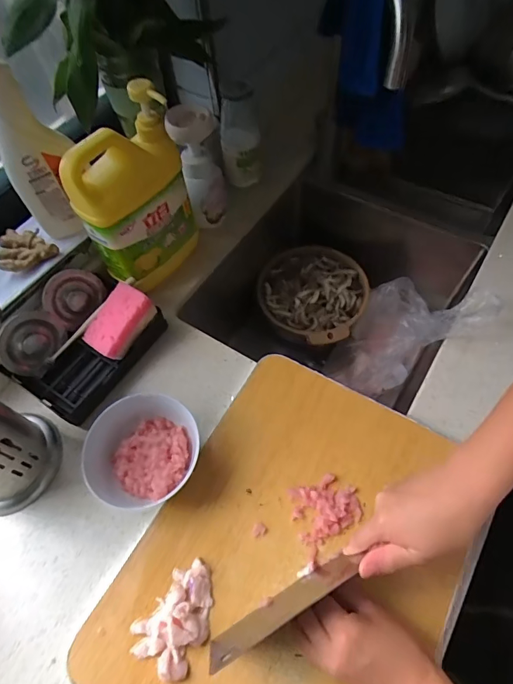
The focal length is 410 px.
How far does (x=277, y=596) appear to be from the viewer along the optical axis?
40.6 cm

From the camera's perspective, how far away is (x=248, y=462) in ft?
1.584

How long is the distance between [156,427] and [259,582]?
0.199 metres

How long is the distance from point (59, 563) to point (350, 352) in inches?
20.06

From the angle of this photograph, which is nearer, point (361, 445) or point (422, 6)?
point (361, 445)

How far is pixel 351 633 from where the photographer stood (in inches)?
13.13

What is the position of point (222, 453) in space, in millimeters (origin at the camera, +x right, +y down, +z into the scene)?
(-41, 132, 490)

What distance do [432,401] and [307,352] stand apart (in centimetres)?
30.7

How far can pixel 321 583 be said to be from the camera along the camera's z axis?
0.400m

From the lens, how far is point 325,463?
471 millimetres

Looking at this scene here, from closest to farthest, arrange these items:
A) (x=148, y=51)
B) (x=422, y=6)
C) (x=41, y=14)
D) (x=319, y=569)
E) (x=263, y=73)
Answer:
(x=319, y=569) < (x=41, y=14) < (x=148, y=51) < (x=263, y=73) < (x=422, y=6)

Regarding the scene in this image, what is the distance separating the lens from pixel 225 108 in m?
0.636

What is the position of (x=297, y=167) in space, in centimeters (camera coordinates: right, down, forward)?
(8.0, -34.4, 81.2)

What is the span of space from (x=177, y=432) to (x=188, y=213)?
1.022ft

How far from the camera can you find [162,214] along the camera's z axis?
1.782 ft

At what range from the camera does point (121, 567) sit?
42.8 centimetres

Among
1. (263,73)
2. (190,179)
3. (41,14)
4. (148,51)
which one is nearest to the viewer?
(41,14)

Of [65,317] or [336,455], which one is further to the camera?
[65,317]

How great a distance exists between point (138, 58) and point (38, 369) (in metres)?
0.428

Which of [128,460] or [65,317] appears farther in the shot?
[65,317]

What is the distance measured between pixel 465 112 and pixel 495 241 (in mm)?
332

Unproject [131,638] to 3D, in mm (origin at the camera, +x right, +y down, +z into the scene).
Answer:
(-121, 287, 399)

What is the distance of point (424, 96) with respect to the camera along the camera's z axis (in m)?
0.835
